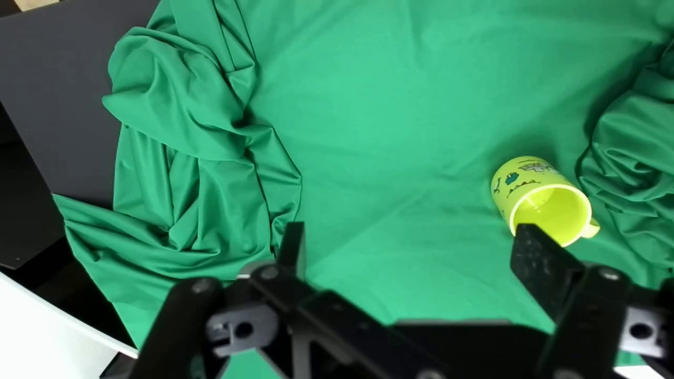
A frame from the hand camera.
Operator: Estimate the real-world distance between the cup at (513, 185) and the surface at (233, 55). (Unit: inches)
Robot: 14.7
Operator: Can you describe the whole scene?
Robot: A green cloth is spread over a dark surface, with bunched-up folds on the left and right. A yellow-green item lies on the right side of the cloth. Dark gripper parts show along the bottom edge of the view.
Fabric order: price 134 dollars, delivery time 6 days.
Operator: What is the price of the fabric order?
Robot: 134 dollars
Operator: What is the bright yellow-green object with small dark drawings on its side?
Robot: It is a mug lying on its side.
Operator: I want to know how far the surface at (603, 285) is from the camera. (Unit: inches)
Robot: 4.3
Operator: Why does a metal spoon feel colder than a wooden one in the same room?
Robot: Metal conducts heat away from your hand faster than wood does.
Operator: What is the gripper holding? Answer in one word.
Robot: Nothing
